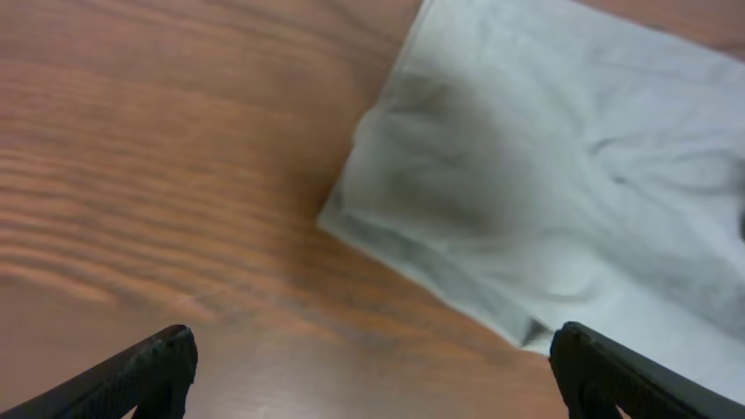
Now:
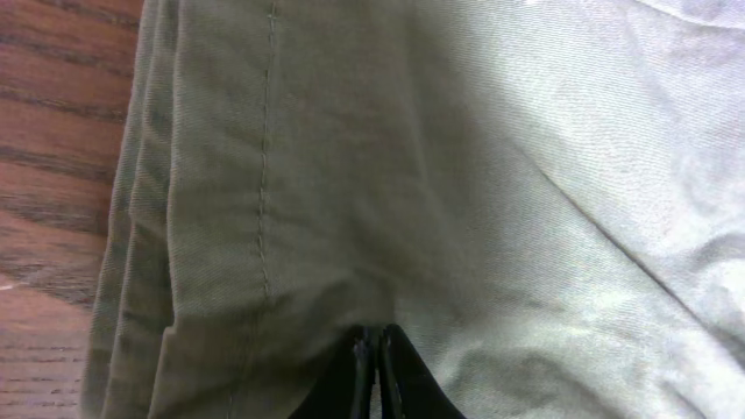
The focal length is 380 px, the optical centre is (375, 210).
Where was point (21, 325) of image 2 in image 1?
[187, 314]
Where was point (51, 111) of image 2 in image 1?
[210, 239]
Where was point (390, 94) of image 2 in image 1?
[329, 233]
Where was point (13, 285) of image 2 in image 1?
[187, 299]
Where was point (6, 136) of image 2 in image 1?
[196, 248]
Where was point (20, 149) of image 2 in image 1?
[199, 252]
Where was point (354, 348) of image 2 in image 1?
on the gripper
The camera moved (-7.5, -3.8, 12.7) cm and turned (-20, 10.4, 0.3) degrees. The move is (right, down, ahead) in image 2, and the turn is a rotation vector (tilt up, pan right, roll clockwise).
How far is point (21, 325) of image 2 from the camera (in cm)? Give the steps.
Match in image 1: (187, 314)
Lens distortion: small
Corrected for the turn = (187, 314) rotated by (20, -10.4, -0.3) degrees = (101, 184)
Disparity in y = 184 - 325 = -141 px
Pixels from centre = 184 - 210 = -26 px
Depth = (focal length * move down - pixels from centre * move ahead) / disparity = (380 * (-3.8) - (-26) * 12.7) / (-141) = (-1444 - (-330.2)) / (-141) = -1113.8 / (-141) = 7.9 cm
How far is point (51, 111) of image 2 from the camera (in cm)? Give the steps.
Match in image 1: (210, 239)
Lens distortion: small
Corrected for the turn = (210, 239) rotated by (20, -10.4, -0.3) degrees = (111, 100)
Disparity in x = 111 - 51 = 60 px
Pixels from centre = 111 - 375 = -264 px
Depth = (focal length * move right - pixels from centre * move ahead) / disparity = (380 * (-7.5) - (-264) * 12.7) / 60 = (-2850 - (-3352.8)) / 60 = 502.8 / 60 = 8.4 cm
